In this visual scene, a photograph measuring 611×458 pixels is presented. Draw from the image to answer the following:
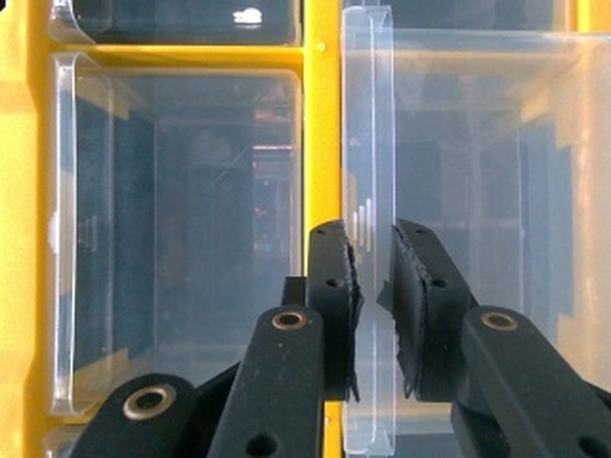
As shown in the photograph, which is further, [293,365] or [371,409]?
[371,409]

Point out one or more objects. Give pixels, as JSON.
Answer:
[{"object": "clear drawer", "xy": [501, 163]}]

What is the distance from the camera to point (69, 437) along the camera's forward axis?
13.8 cm

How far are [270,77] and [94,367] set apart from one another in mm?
116

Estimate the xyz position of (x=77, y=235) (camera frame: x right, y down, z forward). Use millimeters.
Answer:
(-74, 2, 139)

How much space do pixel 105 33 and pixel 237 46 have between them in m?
0.045

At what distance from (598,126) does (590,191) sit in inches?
0.82

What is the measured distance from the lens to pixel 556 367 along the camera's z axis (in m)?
0.060

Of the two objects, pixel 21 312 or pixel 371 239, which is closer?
pixel 371 239

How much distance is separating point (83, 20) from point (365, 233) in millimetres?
120

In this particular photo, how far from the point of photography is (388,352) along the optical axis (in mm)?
94

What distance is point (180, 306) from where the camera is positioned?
0.209m

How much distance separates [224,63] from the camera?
14.2cm

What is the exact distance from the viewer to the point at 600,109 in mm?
123

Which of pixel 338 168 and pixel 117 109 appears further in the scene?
pixel 117 109

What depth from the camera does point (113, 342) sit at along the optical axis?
0.154m

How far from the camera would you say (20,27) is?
133 millimetres

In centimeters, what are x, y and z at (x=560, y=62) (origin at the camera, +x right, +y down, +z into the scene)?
(8.3, -5.4, 12.9)
